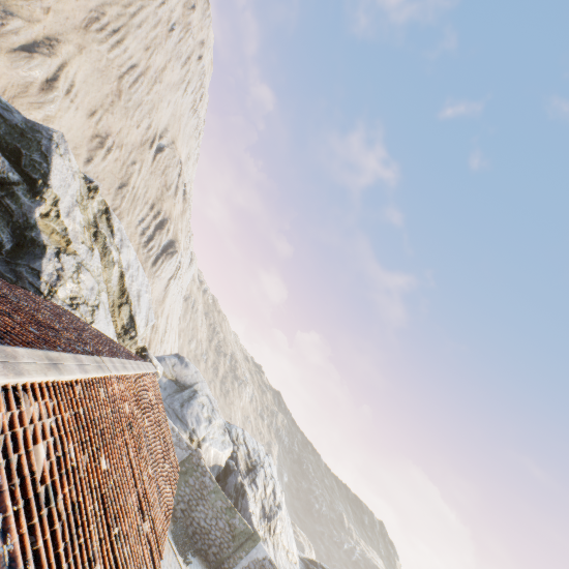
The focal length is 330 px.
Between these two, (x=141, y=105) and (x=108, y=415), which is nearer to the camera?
(x=108, y=415)

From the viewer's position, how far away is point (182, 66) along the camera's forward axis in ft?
195

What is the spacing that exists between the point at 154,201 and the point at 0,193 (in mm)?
35591

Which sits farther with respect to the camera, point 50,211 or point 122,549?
point 50,211

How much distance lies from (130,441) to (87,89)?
4079 centimetres

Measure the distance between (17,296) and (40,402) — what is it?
5926 mm

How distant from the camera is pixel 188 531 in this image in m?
19.3

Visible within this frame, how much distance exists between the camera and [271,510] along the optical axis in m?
28.4

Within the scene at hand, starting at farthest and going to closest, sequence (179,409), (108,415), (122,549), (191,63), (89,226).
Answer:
(191,63), (179,409), (89,226), (108,415), (122,549)

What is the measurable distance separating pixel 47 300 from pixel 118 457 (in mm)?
8857

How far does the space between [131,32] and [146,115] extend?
901 cm

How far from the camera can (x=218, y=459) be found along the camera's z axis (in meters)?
23.7

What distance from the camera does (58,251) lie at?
14.5 metres

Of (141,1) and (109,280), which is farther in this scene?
(141,1)

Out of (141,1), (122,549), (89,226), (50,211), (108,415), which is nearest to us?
(122,549)

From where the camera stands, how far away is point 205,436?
22.9 meters

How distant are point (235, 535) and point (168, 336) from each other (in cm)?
3351

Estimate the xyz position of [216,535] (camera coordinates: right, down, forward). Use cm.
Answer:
(-416, 1540, 1963)

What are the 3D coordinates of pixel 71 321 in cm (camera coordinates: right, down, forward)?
(-682, 122, 1083)

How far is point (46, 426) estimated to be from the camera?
3.77m

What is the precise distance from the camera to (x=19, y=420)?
337cm

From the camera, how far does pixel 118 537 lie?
495 centimetres

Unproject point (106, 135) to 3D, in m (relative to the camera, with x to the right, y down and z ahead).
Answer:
(-19.77, -16.41, 38.41)
